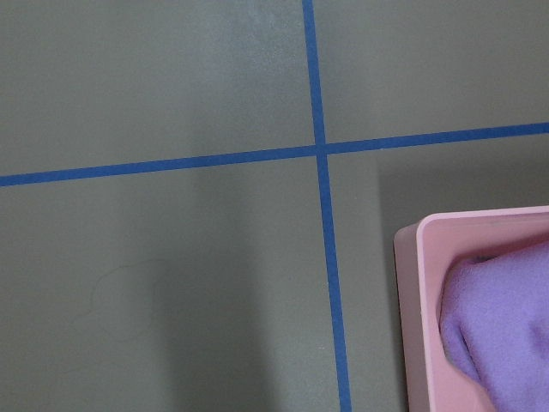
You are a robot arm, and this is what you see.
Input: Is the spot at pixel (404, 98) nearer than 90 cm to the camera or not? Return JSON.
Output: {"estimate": true}
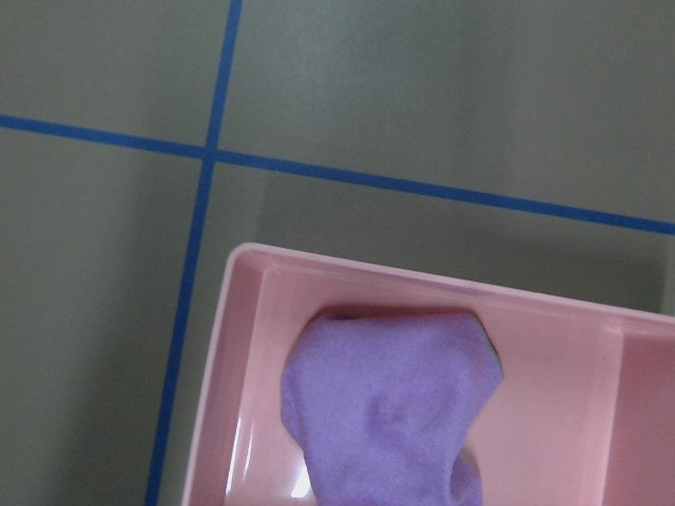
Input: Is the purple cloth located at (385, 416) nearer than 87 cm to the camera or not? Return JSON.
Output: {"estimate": true}
